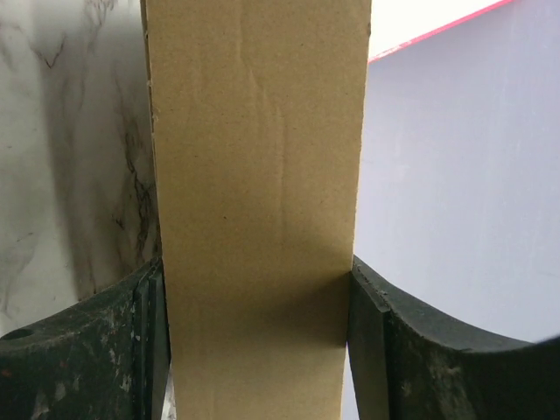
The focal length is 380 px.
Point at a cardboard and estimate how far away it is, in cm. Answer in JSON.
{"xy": [259, 61], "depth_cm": 8.8}
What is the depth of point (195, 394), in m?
0.116
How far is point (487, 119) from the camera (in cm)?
52.1
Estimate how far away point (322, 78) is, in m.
0.090
